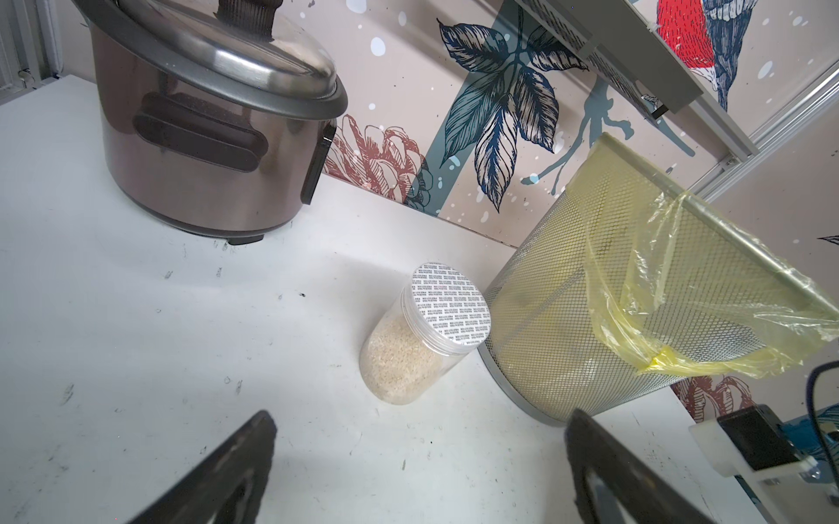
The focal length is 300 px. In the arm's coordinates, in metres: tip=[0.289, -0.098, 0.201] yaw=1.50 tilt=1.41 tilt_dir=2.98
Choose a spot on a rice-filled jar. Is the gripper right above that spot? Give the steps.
Rice-filled jar: pixel (432, 326)
Going straight down, the gripper lands: below the image
Error right in the image ≈ 0.051 m
Error up in the image ≈ 0.107 m
Image right, in the arm's axes = (cos(yaw), sin(yaw)) = (cos(1.50), sin(1.50)) = (0.071, 0.997)
Image up, in the arm's axes = (-sin(yaw), cos(yaw)) = (-0.997, 0.071)
Move = error right × image right + error up × image up = 0.051 × (0.071, 0.997) + 0.107 × (-0.997, 0.071) = (-0.103, 0.058) m
Goal = tip + move = (0.289, -0.098) + (-0.103, 0.058) = (0.186, -0.040) m
Length of the move = √((-0.103)² + 0.058²) = 0.118 m
Lined up (within 0.02 m)? 0.118 ≥ 0.02, so no
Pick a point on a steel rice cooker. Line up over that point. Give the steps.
Steel rice cooker: pixel (223, 95)
Going straight down, the gripper lands: below the image
Error right in the image ≈ -0.148 m
Error up in the image ≈ 0.189 m
Image right, in the arm's axes = (cos(yaw), sin(yaw)) = (cos(1.50), sin(1.50)) = (0.071, 0.997)
Image up, in the arm's axes = (-sin(yaw), cos(yaw)) = (-0.997, 0.071)
Move = error right × image right + error up × image up = -0.148 × (0.071, 0.997) + 0.189 × (-0.997, 0.071) = (-0.199, -0.134) m
Goal = tip + move = (0.289, -0.098) + (-0.199, -0.134) = (0.090, -0.232) m
Length of the move = √((-0.199)² + (-0.134)²) = 0.240 m
Lined up already (within 0.02 m)? 0.240 ≥ 0.02, so no
